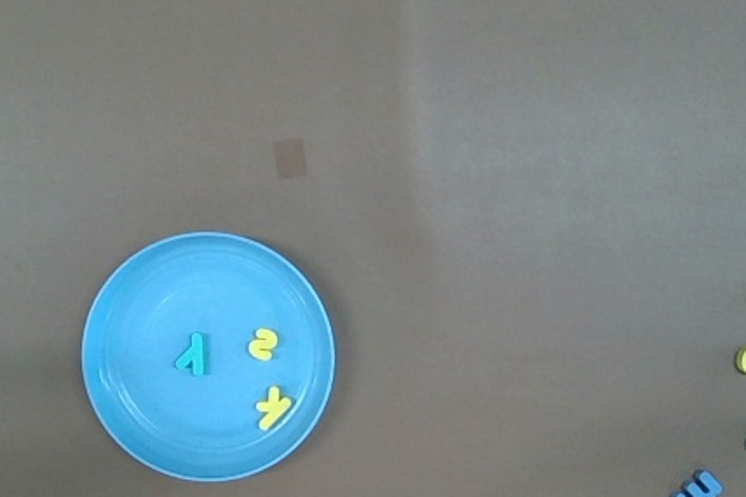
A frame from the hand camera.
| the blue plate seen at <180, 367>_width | 19.8 centimeters |
